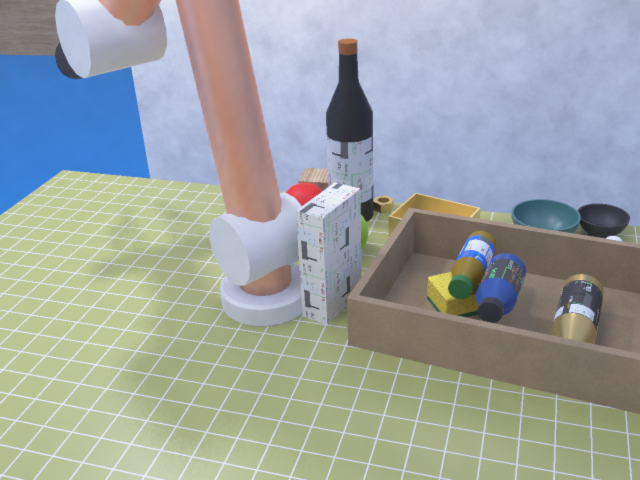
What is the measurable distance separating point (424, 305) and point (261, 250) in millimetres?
248

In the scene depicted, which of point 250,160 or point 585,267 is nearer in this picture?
point 250,160

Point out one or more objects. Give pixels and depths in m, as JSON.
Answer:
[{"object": "box", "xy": [329, 251], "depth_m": 0.961}, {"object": "nut", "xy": [383, 204], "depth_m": 1.273}]

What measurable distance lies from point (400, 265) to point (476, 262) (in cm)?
14.8

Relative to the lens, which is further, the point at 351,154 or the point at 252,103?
the point at 351,154

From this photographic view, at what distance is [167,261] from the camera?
117.0 cm

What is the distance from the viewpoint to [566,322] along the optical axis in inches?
35.65

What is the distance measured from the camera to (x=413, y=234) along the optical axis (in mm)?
1141

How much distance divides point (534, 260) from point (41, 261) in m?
0.768

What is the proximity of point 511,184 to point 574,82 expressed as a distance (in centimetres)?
25.3

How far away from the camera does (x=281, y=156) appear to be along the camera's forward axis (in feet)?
5.662

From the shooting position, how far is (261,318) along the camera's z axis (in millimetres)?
1000

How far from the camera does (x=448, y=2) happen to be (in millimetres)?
1447

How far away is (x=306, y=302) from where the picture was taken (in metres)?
1.010

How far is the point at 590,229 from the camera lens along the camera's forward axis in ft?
3.812

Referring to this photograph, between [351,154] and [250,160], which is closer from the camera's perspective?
[250,160]

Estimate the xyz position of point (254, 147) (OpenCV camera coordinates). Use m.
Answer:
(-0.083, -0.117, 0.938)

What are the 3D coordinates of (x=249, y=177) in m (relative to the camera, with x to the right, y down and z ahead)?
(-0.090, -0.080, 0.944)
